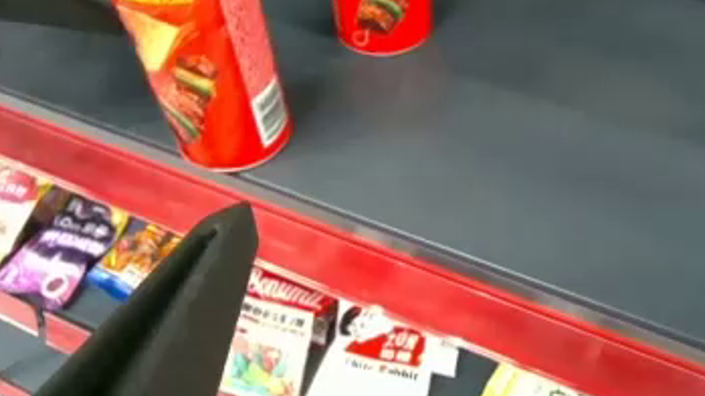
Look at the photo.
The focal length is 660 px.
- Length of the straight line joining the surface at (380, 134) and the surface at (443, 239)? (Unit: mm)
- About 92 millimetres.
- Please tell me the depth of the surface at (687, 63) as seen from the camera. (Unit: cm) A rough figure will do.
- Roughly 43 centimetres.
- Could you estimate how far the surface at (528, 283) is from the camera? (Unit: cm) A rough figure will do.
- That's 33 centimetres.
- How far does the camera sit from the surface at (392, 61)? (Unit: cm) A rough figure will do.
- Roughly 46 centimetres from the viewpoint.
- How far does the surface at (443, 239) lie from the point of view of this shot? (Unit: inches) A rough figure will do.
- 14 inches from the camera.
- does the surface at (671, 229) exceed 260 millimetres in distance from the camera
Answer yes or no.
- yes
